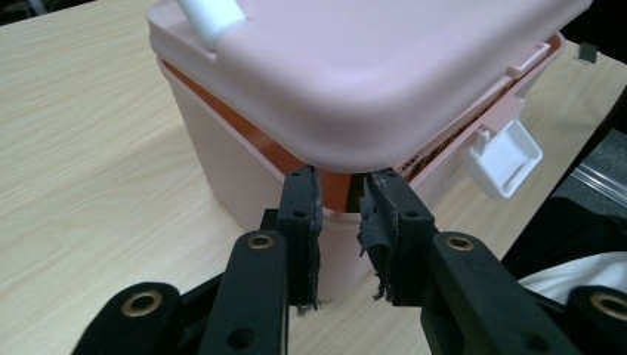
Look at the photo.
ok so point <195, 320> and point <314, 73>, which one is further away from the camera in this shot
Point <314, 73>.

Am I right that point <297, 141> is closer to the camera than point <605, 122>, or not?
Yes.

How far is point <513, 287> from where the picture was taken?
5.7 cm.

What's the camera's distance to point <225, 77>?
11.9 cm.

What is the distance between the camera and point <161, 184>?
27.5 cm.

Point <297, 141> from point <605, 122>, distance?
43.6 cm.

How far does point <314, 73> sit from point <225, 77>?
4.6 cm.

